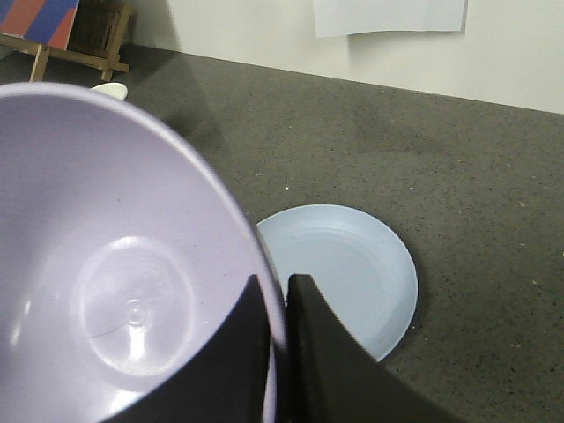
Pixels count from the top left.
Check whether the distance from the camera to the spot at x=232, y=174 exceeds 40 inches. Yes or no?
No

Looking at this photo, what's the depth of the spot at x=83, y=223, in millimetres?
155

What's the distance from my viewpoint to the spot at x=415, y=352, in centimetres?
41.9

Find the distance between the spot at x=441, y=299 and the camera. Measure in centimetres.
45.1

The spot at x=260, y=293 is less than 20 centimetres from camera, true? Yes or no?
Yes

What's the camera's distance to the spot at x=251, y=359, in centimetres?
7.6

